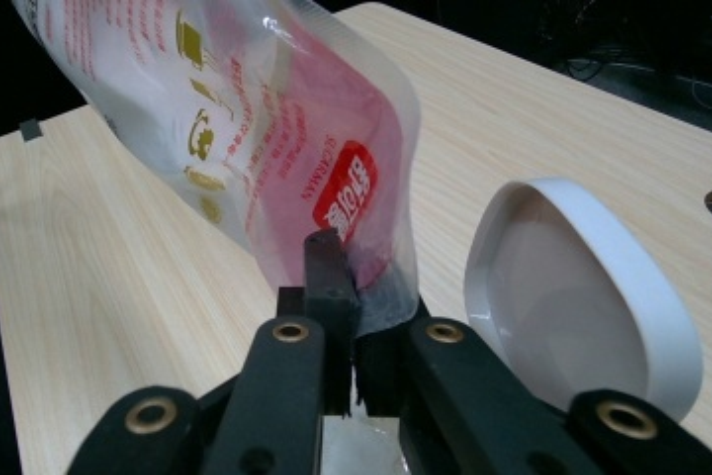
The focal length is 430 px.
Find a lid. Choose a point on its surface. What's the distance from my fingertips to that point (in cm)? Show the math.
Where the fingertips would meet: at (339, 270), depth ≈ 11.2 cm
Lid: at (578, 315), depth ≈ 11.4 cm
Ahead = object depth − fingertip depth = 11.4 − 11.2 = 0.2 cm
Right of the fingertips ≈ 6.4 cm
Down from the fingertips ≈ 1.2 cm
Straight-line distance = √(ahead² + right² + down²) = √(0.2² + 6.4² + 1.2²) = 6.5 cm
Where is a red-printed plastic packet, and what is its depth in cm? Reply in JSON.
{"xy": [273, 119], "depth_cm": 12.9}
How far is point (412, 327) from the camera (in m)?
0.076
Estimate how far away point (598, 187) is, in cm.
35.6
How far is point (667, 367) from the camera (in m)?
0.085
